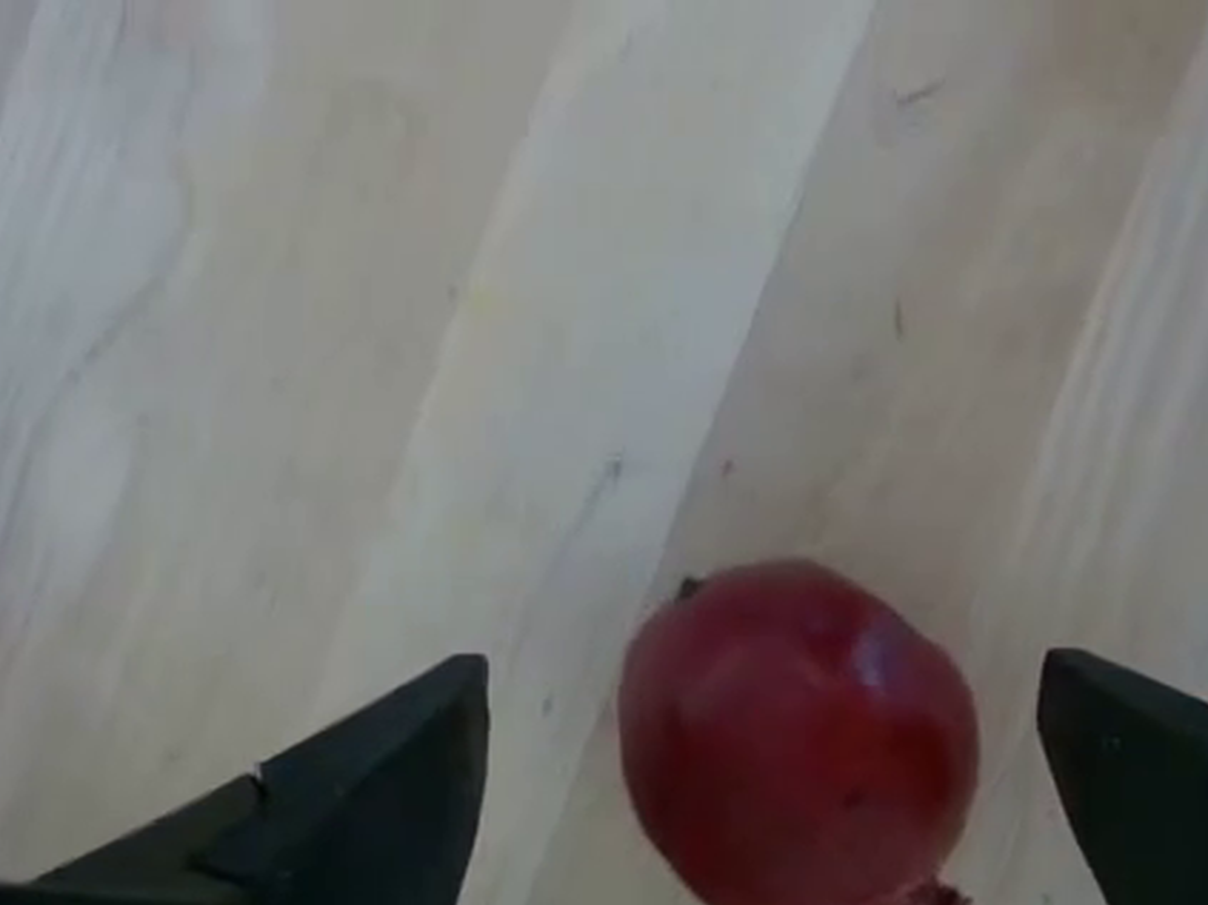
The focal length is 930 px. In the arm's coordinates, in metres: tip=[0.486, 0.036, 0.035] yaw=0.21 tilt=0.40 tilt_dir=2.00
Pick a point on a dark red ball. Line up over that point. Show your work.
Dark red ball: at (798, 746)
Spot straight below the gripper: (761, 684)
Gap right in the image ≈ 0.005 m
Gap up in the image ≈ -0.006 m
Image right, in the arm's axes = (cos(yaw), sin(yaw)) = (cos(0.21), sin(0.21)) = (0.978, 0.208)
Image up, in the arm's axes = (-sin(yaw), cos(yaw)) = (-0.208, 0.978)
Move = gap right × image right + gap up × image up = 0.005 × (0.978, 0.208) + (-0.006) × (-0.208, 0.978) = (0.006, -0.005) m
Target = tip + move = (0.486, 0.036) + (0.006, -0.005) = (0.492, 0.031) m
Length of the move = √(0.006² + (-0.005)²) = 0.008 m
Lined up before the move (within 0.02 m)? 0.008 < 0.02, so yes
